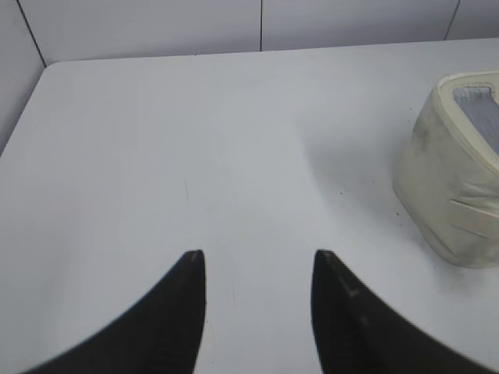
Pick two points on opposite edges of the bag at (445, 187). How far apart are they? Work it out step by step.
Actual span ≈ 18.3 cm
Endpoints: (445, 76), (445, 260)
Apparent span = 260 - 76 = 184 px
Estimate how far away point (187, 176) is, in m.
0.474
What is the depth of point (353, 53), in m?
0.678
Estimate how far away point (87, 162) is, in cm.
48.8
